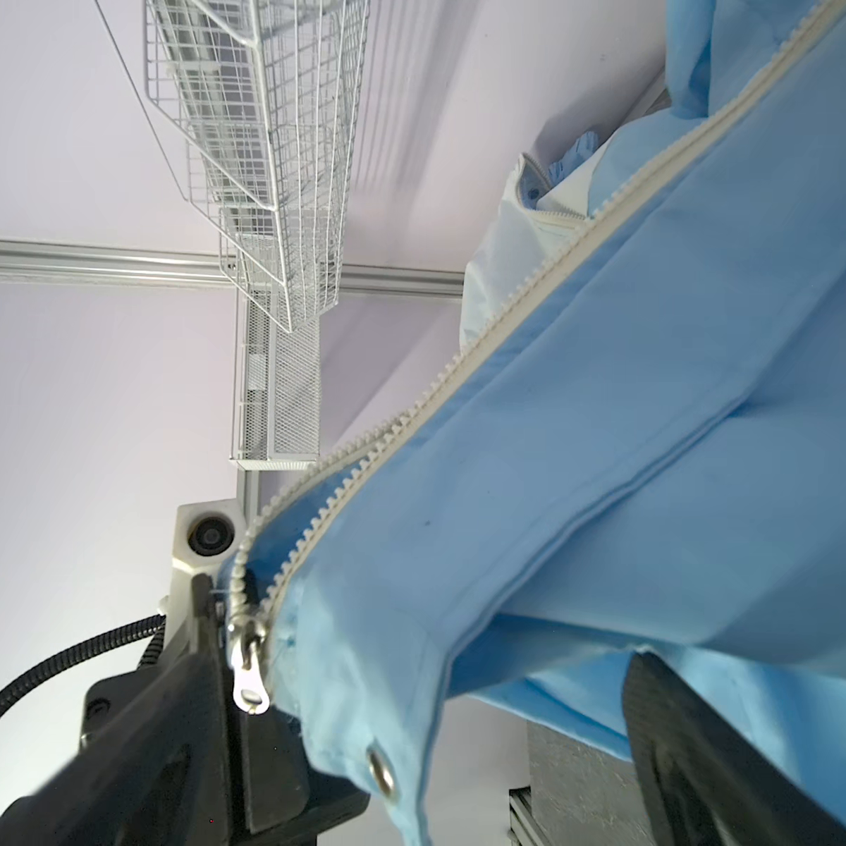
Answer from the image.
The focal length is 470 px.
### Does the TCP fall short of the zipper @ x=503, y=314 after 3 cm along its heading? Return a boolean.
true

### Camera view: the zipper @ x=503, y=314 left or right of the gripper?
right

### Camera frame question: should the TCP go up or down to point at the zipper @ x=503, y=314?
up

